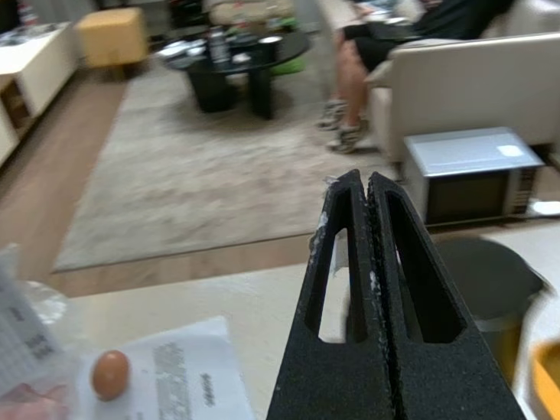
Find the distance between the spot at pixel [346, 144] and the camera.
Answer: 2688 mm.
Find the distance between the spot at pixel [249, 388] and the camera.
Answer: 595 mm.
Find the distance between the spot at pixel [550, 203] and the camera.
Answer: 2049 mm.
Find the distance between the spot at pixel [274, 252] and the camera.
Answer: 2108 mm.
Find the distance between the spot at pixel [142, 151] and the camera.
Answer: 3030 mm.
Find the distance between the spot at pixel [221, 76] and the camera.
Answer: 3169 mm.
